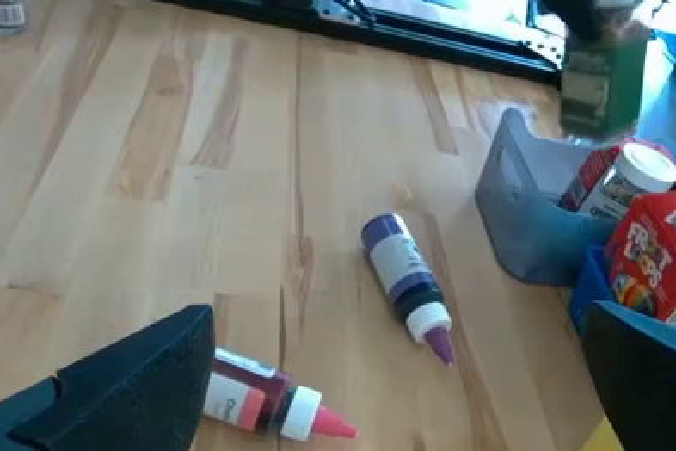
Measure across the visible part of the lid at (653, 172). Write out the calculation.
True size ≈ 4.2 cm
Edges: (620, 153), (672, 184)
Size in pixels = sqrt((672 - 620)^2 + (184 - 153)^2) = 61 px
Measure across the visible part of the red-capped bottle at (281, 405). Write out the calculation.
True size ≈ 2.8 cm
Edges: (273, 431), (290, 378)
Size in pixels = sqrt((290 - 273)^2 + (431 - 378)^2) = 56 px
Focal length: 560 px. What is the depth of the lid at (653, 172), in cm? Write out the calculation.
Depth = focal length * true size / size in pixels = 560 * 4.2 / 61 = 38.6 cm
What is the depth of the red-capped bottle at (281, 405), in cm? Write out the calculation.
Depth = focal length * true size / size in pixels = 560 * 2.8 / 56 = 28.0 cm
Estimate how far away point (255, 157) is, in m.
0.478
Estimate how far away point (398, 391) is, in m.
0.353
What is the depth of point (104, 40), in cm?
54.1
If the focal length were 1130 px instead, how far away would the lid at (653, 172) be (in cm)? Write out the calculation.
Depth = focal length * true size / size in pixels = 1130 * 4.2 / 61 = 77.8 cm
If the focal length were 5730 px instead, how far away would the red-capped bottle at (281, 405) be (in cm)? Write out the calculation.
Depth = focal length * true size / size in pixels = 5730 * 2.8 / 56 = 286.5 cm
